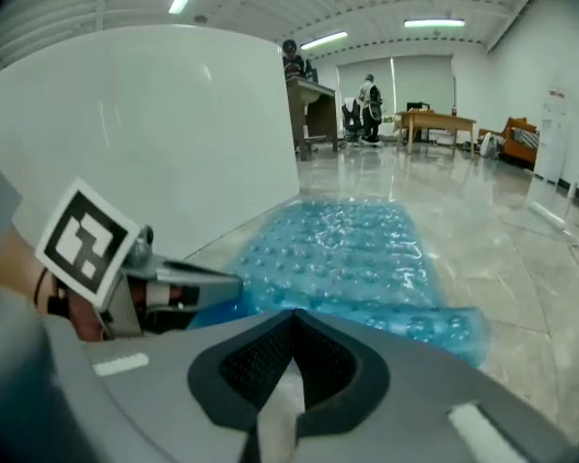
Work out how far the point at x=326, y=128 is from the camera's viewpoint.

1844 millimeters

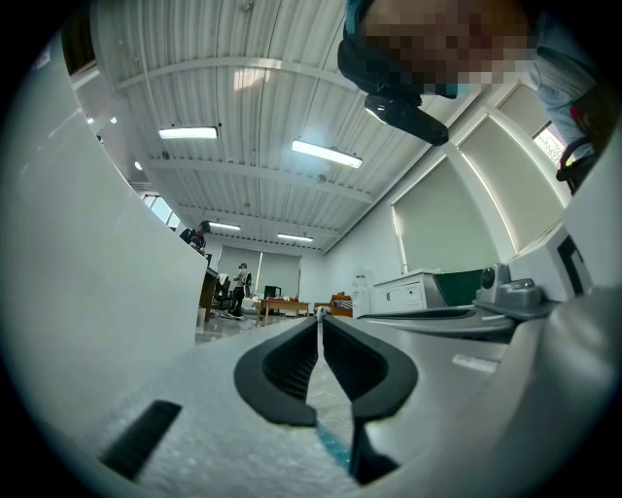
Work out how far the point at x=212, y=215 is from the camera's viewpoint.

4073 millimeters

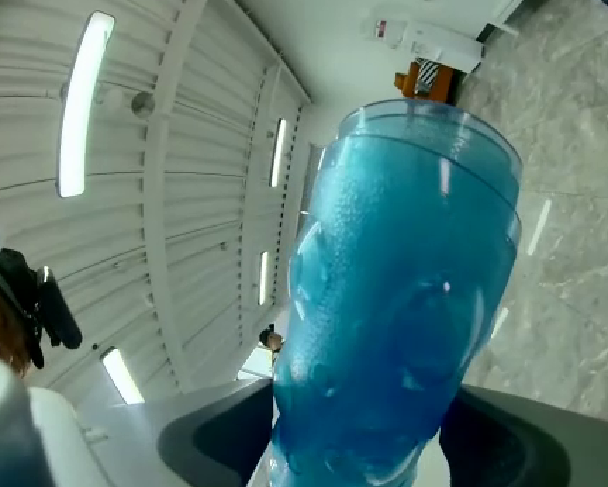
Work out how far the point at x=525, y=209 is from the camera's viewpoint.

643 millimeters

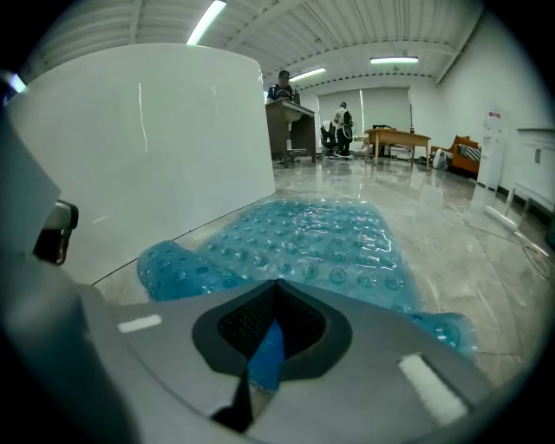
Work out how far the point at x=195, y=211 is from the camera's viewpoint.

347 millimeters

